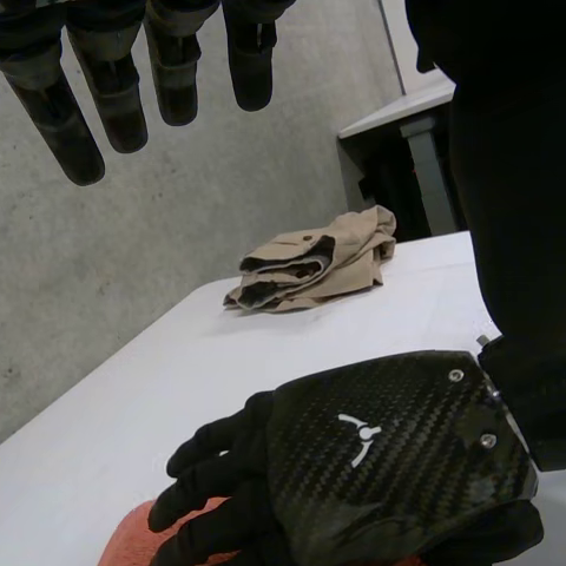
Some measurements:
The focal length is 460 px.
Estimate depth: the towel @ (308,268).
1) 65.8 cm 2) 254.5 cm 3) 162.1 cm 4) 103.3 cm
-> 1
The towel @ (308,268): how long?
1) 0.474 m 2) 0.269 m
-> 2
